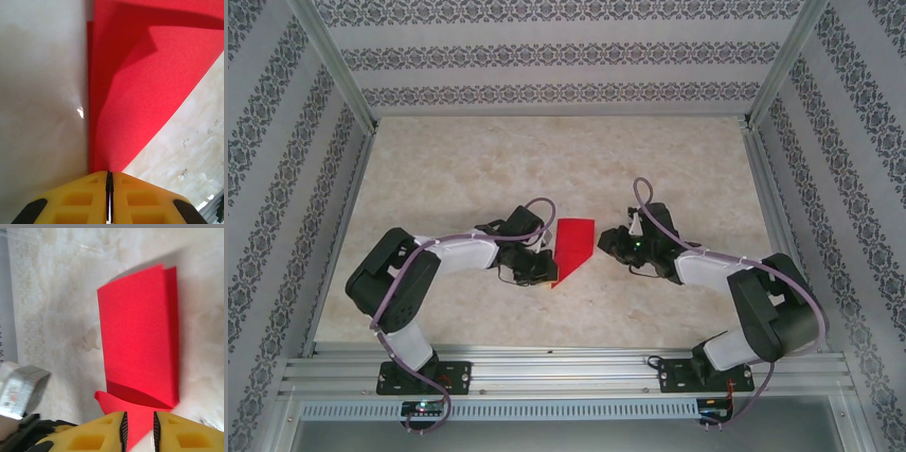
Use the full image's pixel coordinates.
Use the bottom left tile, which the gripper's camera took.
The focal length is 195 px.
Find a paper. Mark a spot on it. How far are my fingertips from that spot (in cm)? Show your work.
Where the fingertips would meet: pixel (140, 420), depth ≈ 9.3 cm
Paper: pixel (139, 340), depth ≈ 15.7 cm
Ahead = object depth - fingertip depth = 15.7 - 9.3 = 6.4 cm
Right of the fingertips ≈ 0.0 cm
Down from the fingertips ≈ -4.1 cm
Distance = √(ahead² + right² + down²) = √(6.4² + 0.0² + (-4.1)²) = 7.6 cm
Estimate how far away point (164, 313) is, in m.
0.135
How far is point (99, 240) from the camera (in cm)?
20.5
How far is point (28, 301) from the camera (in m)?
0.465
